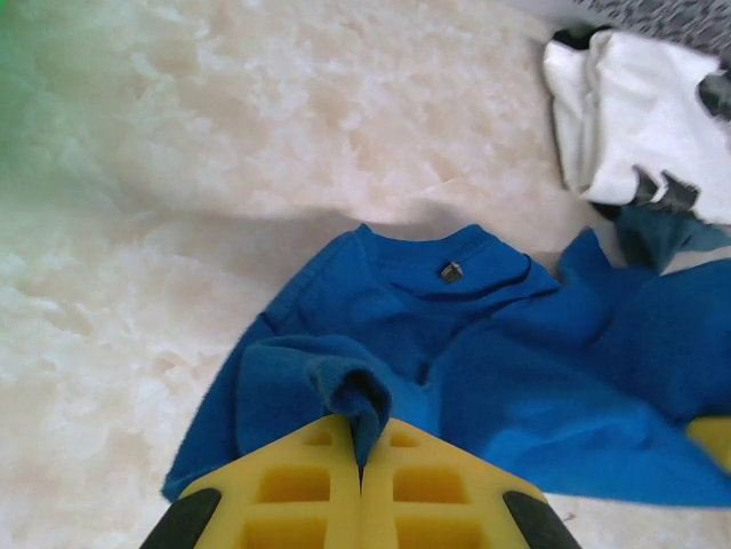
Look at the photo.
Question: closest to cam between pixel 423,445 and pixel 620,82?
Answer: pixel 423,445

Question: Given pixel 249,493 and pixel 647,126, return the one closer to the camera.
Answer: pixel 249,493

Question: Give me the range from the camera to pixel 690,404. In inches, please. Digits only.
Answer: 11.9

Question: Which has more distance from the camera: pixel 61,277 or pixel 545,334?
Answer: pixel 545,334

